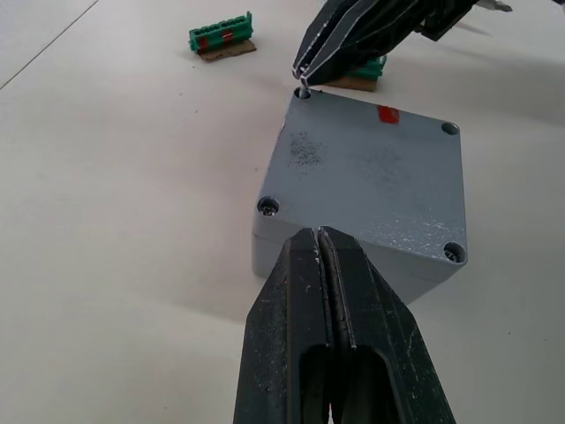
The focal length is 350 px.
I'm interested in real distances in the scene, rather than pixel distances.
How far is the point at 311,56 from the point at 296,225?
3.34 inches

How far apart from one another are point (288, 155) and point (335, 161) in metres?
0.017

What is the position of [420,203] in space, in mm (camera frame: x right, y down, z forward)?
(48, -3, 121)

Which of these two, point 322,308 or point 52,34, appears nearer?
point 322,308

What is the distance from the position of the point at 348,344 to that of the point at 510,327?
0.132 m

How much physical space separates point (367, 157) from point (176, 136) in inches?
4.38

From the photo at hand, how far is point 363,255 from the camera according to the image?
0.249 feet

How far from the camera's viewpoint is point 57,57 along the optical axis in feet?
0.720

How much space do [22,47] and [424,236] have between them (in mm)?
267

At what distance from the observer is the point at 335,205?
4.62 inches

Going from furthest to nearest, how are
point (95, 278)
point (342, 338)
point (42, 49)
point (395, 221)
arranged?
point (42, 49) > point (95, 278) > point (395, 221) > point (342, 338)

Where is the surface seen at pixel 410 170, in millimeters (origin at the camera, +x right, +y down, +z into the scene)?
(47, -15, 129)

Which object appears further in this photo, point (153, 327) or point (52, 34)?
point (52, 34)

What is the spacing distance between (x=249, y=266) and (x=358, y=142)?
0.070 m

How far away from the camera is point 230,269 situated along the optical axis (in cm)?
15.2

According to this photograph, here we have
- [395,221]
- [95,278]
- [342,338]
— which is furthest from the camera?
[95,278]

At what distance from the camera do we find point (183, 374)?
0.417 feet

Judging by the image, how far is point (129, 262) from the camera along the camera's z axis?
14.9 cm

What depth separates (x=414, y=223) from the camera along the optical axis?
116 millimetres

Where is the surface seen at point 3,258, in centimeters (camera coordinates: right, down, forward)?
(-11.9, 2.0, 14.5)

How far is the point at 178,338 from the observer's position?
134 mm

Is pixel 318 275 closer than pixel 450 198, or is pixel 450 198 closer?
pixel 318 275

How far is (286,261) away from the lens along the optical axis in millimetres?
78
